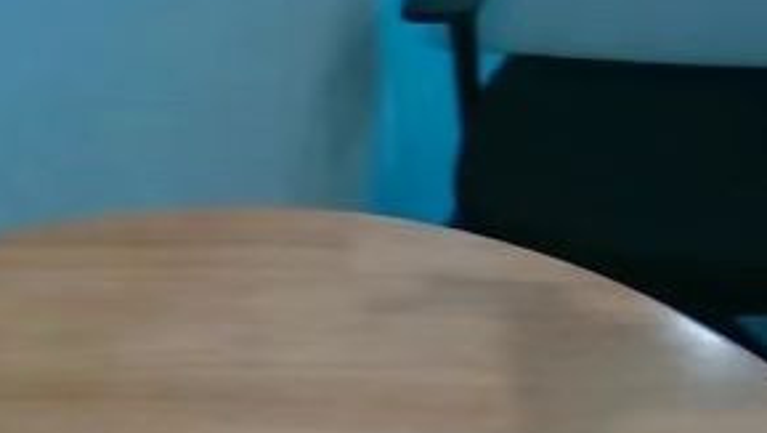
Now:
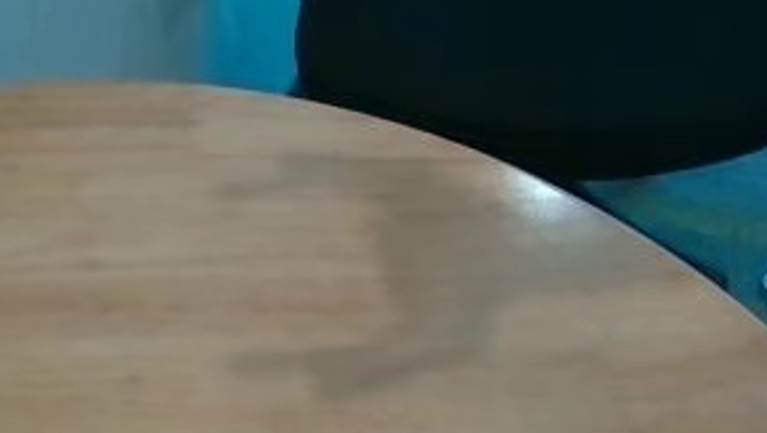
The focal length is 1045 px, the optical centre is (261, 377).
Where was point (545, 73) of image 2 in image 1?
[697, 210]
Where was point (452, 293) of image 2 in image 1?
[575, 404]
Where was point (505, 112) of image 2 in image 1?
[655, 247]
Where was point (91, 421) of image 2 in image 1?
out of view
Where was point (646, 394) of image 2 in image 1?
out of view
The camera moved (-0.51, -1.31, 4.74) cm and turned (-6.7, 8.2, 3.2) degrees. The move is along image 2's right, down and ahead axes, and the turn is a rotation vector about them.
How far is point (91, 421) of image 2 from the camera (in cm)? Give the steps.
Same point in image 1: out of view, so can't triangulate
Depth by eye ≈ 33.3 cm
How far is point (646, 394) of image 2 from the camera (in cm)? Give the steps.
Same point in image 1: out of view, so can't triangulate
Depth by eye ≈ 33.0 cm
